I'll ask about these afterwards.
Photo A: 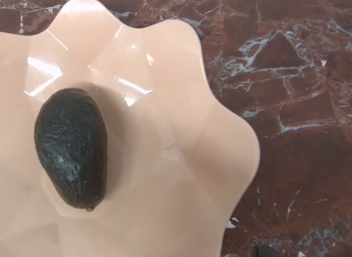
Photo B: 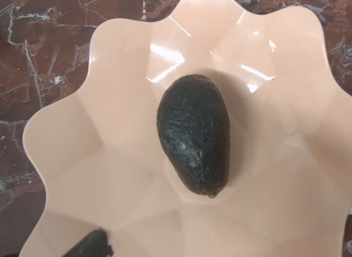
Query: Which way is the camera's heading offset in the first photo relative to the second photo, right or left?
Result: Right
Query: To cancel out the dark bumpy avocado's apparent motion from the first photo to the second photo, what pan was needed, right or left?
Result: Right
